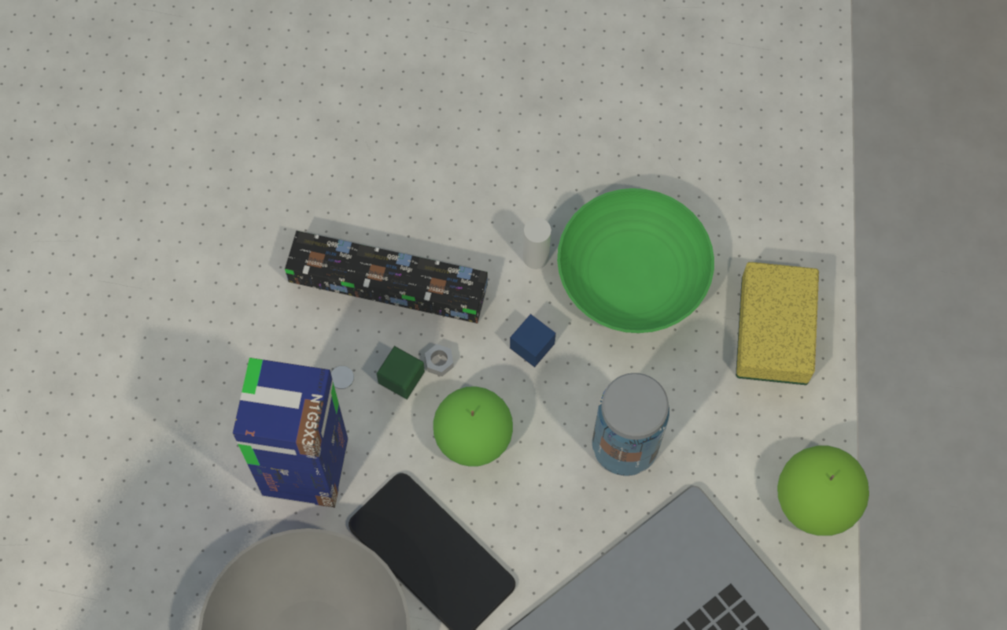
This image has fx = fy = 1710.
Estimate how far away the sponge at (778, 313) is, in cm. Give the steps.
True size ≈ 11.5 cm
Endpoints: (774, 381), (781, 265)
Size in pixels = √((781 − 774)² + (381 − 265)²) = 116 px
Distance from the camera = focal length × true size / size in pixels = 1710 × 11.5 / 116 = 169.5 cm
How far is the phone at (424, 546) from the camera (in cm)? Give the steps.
True size ≈ 15.7 cm
Endpoints: (374, 496), (491, 613)
Size in pixels = √((491 − 374)² + (613 − 496)²) = 165 px
Distance from the camera = focal length × true size / size in pixels = 1710 × 15.7 / 165 = 162.7 cm
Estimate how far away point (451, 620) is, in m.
1.577
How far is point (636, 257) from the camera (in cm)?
171.4
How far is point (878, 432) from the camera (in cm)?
233.7
